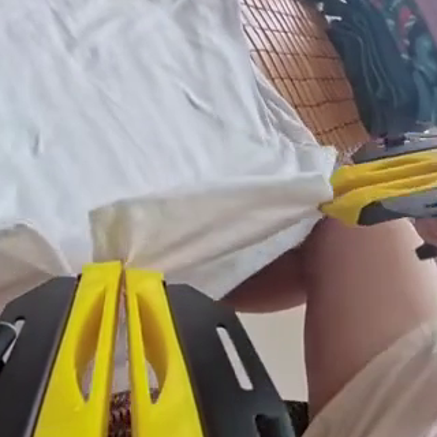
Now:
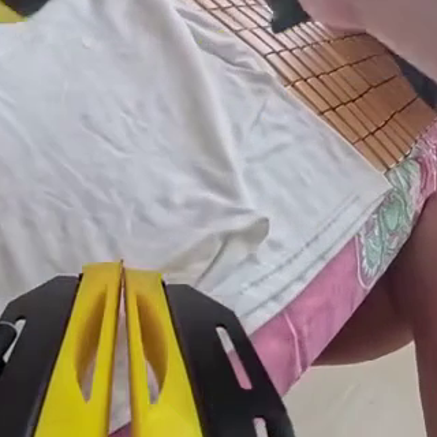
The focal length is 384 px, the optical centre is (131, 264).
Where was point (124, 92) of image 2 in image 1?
[160, 47]
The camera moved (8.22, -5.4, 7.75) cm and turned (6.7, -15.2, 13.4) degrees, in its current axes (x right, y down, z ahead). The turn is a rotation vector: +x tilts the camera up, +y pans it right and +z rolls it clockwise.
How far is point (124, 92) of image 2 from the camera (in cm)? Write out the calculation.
In image 1: (160, 47)
Lens distortion: too large to triangulate
Estimated depth ~ 28.3 cm
